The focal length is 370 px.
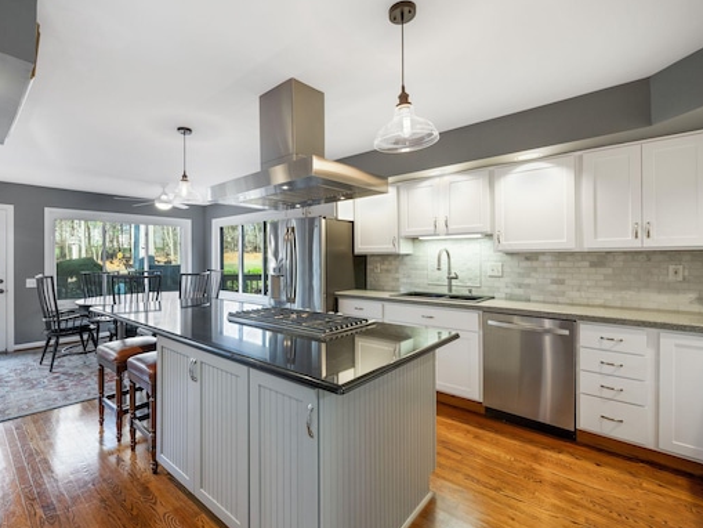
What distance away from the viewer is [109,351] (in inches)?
99.7

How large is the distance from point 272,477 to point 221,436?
1.23 feet

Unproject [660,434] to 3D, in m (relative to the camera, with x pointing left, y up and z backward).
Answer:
(-1.91, -1.06, -2.53)

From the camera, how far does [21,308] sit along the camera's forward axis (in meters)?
4.89

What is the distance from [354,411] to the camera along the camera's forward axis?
57.1 inches

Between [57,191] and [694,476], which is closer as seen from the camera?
[694,476]

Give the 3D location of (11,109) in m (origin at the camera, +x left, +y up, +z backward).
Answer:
(1.82, 0.83, -1.79)

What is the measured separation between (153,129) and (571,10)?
121 inches

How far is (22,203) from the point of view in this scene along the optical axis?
4858 millimetres

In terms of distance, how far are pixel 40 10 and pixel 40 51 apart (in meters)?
0.43

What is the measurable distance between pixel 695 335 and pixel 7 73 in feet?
12.7

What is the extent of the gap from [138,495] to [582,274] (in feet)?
11.6

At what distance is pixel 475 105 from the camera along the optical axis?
289 cm

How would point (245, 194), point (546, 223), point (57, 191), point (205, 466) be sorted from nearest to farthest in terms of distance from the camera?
1. point (205, 466)
2. point (245, 194)
3. point (546, 223)
4. point (57, 191)

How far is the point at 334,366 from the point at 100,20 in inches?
76.8

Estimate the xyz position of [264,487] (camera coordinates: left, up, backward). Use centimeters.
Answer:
(37, -92, -152)

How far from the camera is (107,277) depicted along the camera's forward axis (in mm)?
5543

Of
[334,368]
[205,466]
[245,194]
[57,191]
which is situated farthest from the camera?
[57,191]

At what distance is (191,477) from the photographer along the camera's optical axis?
192 centimetres

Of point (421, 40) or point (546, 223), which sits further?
point (546, 223)

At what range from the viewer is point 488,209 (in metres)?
3.42

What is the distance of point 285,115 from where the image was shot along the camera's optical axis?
231 centimetres

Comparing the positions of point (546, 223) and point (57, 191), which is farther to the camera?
point (57, 191)
